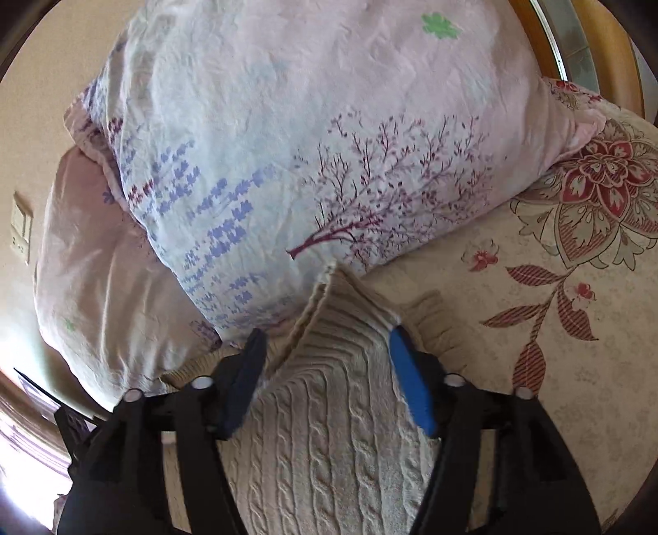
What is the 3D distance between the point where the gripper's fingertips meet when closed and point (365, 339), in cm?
1.9

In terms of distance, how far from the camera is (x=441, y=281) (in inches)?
6.32

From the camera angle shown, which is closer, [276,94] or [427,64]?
[427,64]

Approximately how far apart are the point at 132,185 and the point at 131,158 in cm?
2.6

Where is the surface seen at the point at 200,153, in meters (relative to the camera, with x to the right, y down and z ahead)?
(-0.089, -0.079, 0.147)

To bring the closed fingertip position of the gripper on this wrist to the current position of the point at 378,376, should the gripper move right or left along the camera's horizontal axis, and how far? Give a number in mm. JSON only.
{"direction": "right", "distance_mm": 26}

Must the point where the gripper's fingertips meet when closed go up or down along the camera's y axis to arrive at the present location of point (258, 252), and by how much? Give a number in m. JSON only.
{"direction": "up", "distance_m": 0.047}

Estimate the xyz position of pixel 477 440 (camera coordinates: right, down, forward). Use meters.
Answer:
(0.039, 0.045, 0.046)

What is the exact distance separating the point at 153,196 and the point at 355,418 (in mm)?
225

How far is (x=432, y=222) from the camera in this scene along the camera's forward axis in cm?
14.5

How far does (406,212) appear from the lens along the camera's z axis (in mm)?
141

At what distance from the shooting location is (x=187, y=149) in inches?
5.84

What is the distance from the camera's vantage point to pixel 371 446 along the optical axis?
10.6 centimetres

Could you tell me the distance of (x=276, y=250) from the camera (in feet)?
0.545

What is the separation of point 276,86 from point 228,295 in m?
0.160

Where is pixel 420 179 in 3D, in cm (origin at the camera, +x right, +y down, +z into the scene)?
(5.1, -4.9, 12.9)

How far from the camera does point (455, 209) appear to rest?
0.457ft

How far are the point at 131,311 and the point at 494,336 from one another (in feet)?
1.153

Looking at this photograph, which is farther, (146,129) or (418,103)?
(146,129)

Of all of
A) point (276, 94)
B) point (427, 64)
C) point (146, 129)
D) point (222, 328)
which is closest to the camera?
point (427, 64)

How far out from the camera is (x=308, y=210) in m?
0.149

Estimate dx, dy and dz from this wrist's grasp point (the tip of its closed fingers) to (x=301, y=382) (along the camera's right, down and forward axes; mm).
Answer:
(-18, 37, 20)

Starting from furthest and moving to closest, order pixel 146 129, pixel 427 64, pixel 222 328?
1. pixel 222 328
2. pixel 146 129
3. pixel 427 64

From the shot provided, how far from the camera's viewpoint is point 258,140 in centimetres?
13.4

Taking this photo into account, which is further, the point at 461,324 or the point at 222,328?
the point at 222,328

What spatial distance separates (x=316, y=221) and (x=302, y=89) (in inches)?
3.15

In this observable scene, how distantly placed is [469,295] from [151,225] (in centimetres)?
26.3
